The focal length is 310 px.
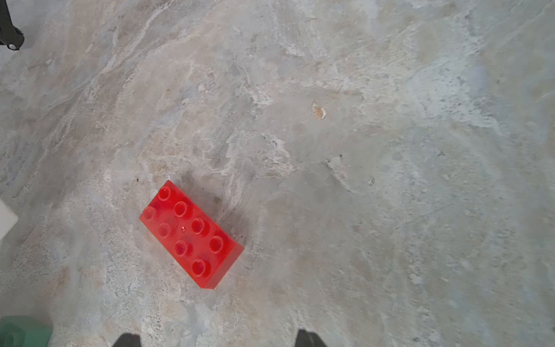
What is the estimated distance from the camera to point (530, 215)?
0.590ft

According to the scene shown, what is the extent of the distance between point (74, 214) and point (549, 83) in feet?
1.04

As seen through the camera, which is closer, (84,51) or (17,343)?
(17,343)

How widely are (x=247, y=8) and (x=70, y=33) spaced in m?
0.20

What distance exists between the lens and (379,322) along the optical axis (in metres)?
0.17

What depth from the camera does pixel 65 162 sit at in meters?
0.24

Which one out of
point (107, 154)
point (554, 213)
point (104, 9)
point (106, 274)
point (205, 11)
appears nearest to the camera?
point (554, 213)

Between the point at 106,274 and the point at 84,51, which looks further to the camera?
the point at 84,51

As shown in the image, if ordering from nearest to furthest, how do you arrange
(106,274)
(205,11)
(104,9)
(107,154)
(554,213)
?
(554,213) → (106,274) → (107,154) → (205,11) → (104,9)

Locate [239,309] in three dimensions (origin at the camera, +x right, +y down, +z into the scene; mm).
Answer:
(-24, 76, 186)

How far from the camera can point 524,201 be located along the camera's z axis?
0.18 meters

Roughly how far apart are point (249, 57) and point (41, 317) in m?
0.24

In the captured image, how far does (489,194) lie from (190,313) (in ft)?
0.58

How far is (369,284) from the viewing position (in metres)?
0.18

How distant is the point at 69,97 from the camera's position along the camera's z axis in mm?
265

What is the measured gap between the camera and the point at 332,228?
0.629 feet

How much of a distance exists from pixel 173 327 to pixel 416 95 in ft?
0.66

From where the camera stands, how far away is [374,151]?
0.20m

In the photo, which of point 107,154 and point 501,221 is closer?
point 501,221

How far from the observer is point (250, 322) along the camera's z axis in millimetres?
182

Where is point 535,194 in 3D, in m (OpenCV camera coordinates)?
(0.124, 0.009, 0.183)

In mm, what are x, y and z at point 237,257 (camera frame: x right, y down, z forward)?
(-27, 49, 191)

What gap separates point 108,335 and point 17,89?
10.51 inches
